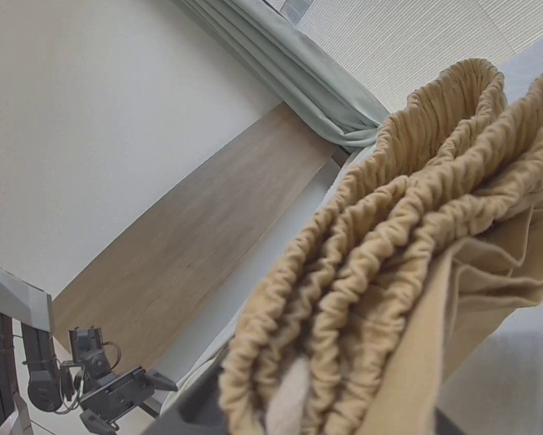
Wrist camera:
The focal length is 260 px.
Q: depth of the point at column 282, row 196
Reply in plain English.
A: Somewhere near 1.183 meters.
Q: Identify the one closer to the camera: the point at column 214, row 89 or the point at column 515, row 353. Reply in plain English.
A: Closer: the point at column 515, row 353
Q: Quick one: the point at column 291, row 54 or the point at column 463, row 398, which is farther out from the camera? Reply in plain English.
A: The point at column 291, row 54 lies farther out.
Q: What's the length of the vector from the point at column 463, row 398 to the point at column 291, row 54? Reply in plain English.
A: They're about 1.336 meters apart.
